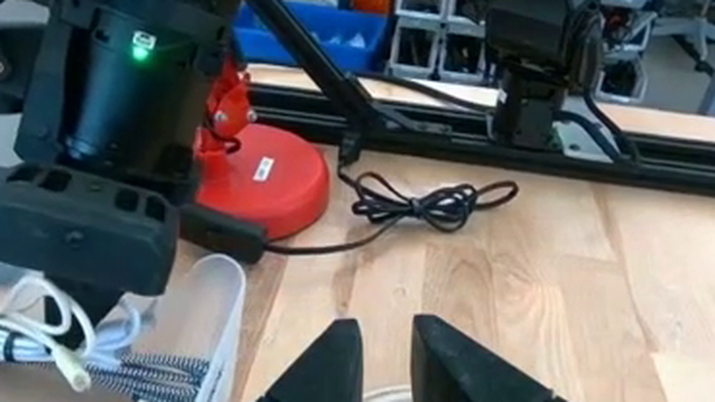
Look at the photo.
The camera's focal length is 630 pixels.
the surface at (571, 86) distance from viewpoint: 20.9 inches
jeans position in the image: Jeans not visible
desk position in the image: (706, 327)
